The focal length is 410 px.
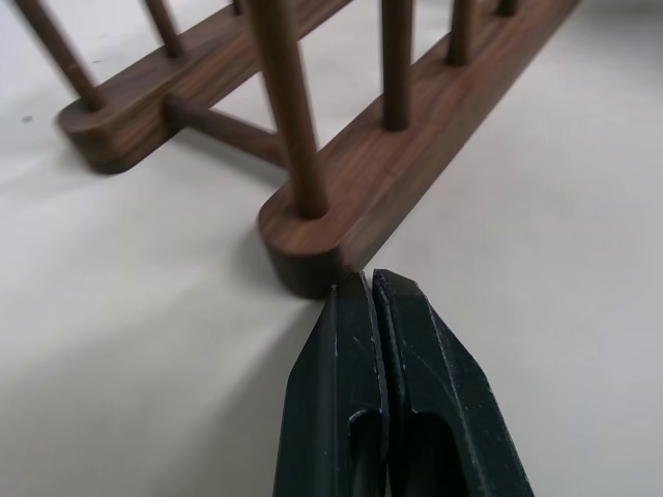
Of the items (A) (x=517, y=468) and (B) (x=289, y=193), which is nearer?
(A) (x=517, y=468)

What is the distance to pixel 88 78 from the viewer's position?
137mm

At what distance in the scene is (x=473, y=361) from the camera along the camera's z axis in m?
0.068

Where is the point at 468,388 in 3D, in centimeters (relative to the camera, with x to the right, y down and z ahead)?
(2.1, 2.1, 6.3)

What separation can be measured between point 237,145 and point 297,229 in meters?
0.059

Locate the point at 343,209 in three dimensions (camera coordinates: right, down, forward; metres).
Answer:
(0.003, -0.010, 0.096)

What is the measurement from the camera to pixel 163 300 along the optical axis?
0.347 ft

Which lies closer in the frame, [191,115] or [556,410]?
[556,410]

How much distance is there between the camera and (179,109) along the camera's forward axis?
0.486 feet

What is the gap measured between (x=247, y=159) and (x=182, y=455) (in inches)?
3.65

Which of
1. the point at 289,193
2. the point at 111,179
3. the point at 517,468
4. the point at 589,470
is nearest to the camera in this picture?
the point at 517,468

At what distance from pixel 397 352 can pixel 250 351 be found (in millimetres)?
41

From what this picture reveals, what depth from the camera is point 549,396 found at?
8.2cm

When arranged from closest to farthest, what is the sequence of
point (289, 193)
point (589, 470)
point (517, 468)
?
point (517, 468), point (589, 470), point (289, 193)

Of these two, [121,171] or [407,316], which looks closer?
[407,316]

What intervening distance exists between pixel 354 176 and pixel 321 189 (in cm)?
1.5

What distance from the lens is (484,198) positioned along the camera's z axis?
0.118 meters

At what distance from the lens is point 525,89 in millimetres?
147

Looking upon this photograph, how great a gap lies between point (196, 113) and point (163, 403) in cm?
10.0

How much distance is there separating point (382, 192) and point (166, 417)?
0.229 ft

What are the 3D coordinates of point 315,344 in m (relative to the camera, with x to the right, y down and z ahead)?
(-0.003, 0.017, 0.073)

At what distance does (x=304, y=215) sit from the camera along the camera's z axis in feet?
0.313

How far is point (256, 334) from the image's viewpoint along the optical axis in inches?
3.81
